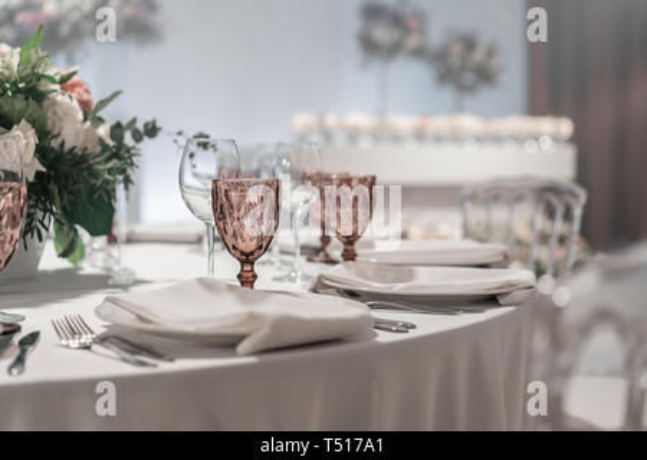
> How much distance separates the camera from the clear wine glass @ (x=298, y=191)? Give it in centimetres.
164.5 centimetres.
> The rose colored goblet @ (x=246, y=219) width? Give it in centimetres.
7.4 centimetres.
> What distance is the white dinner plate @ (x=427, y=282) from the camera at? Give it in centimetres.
145.8 centimetres.
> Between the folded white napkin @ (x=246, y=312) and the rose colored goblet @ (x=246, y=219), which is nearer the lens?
The folded white napkin.
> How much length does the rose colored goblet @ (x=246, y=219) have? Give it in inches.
5.2 inches.
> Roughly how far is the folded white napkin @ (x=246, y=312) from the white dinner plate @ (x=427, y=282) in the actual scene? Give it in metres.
0.380 metres.
